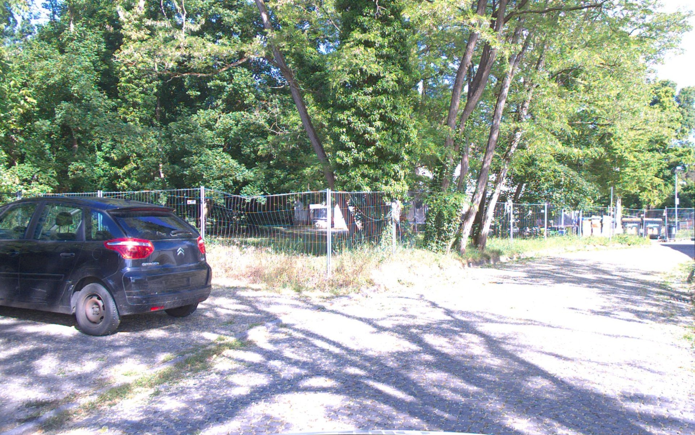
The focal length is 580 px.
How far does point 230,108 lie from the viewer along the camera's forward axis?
35760 mm

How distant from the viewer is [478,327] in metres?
8.28

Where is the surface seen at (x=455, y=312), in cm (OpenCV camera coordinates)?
(166, 152, 947)

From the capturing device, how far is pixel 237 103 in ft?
119

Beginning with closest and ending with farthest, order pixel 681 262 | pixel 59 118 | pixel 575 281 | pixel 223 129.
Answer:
1. pixel 575 281
2. pixel 681 262
3. pixel 59 118
4. pixel 223 129

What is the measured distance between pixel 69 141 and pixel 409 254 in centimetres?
2042

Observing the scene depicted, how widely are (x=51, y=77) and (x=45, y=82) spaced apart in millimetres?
1435

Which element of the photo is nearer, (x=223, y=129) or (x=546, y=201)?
(x=546, y=201)

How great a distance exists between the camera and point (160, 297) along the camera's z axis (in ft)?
23.7

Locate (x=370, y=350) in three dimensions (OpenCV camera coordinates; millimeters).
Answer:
(205, 1504, 6779)

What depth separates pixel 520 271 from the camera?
16.8m

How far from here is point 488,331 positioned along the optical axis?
7.99m

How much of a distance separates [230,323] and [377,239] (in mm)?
8841

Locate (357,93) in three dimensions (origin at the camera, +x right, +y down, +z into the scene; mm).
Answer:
(111, -2912, 14838)

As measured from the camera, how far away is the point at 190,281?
8041 millimetres

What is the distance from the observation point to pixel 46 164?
27824 mm

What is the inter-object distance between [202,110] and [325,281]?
24.0m

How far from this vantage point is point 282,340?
7352 mm

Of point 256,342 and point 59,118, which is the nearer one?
point 256,342

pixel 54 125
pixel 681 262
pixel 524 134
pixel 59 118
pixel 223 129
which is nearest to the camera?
pixel 524 134

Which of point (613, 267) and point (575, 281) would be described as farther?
point (613, 267)

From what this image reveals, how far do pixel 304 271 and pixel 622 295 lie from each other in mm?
6632

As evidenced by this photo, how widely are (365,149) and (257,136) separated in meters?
20.9
